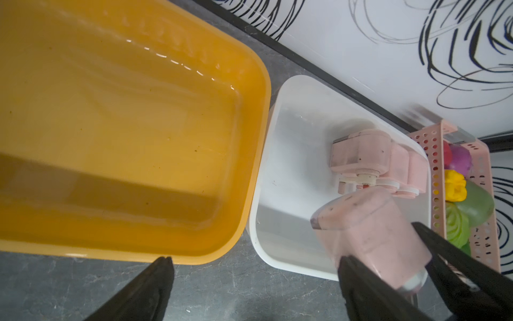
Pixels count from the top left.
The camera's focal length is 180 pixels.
Tell me the horizontal and vertical moves to align the end effector with the yellow tub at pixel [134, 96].
6.2 inches to the left / 2.1 inches up
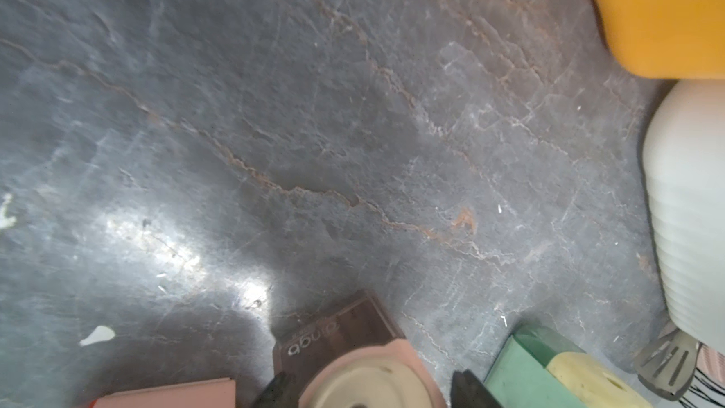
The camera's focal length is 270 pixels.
Tell me the horizontal and vertical moves to align the end effector with the yellow bin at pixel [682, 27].
4.9 inches to the right / 4.2 inches up
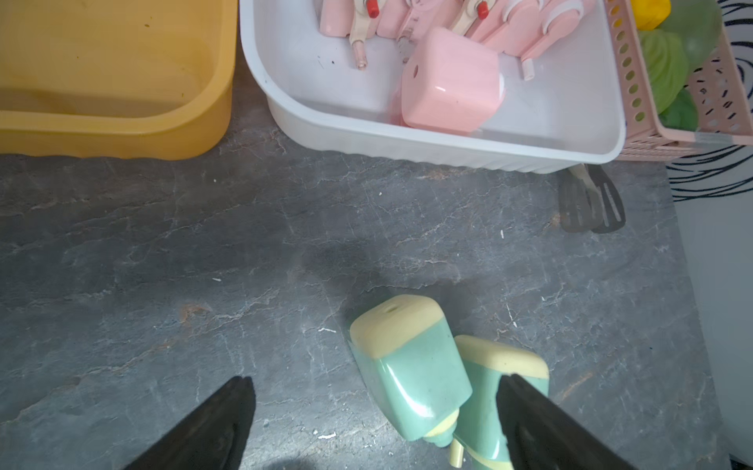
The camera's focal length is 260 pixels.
Tell me the horizontal and vertical moves to align the end effector with the white storage box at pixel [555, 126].
8.8 inches to the right / 2.2 inches up
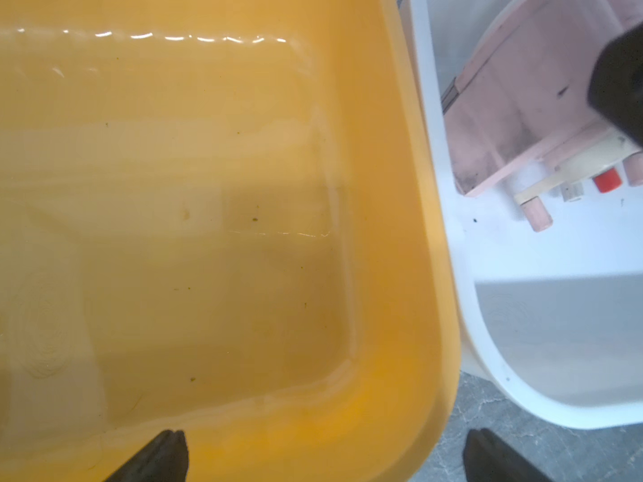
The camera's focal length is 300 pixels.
Tell me the horizontal and vertical moves to align the end effector with the yellow tub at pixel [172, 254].
3.2 inches to the left / 0.8 inches up
